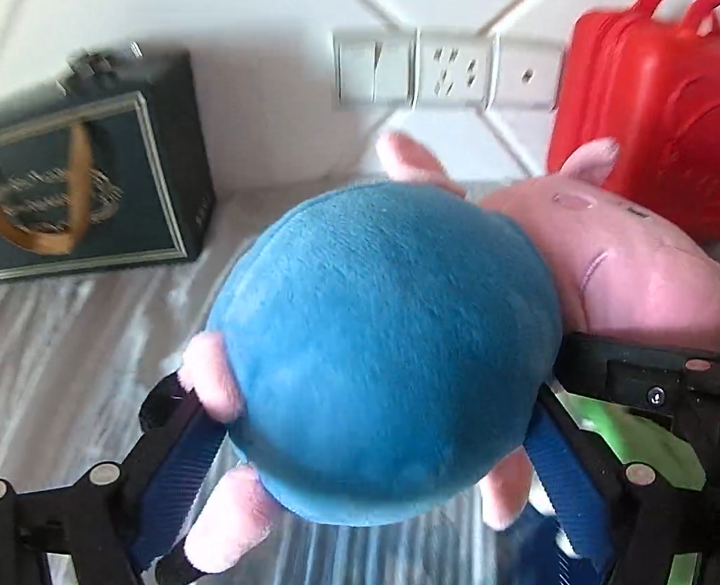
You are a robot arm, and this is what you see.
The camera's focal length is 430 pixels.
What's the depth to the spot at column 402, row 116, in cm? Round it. 43 centimeters.
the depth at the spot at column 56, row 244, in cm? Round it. 33 centimeters.
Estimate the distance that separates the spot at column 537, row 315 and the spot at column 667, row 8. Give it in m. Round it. 0.53 meters.
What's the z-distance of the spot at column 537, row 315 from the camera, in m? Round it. 0.10 meters.
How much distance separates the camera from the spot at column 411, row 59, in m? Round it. 0.38 meters.
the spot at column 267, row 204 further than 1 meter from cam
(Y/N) N.
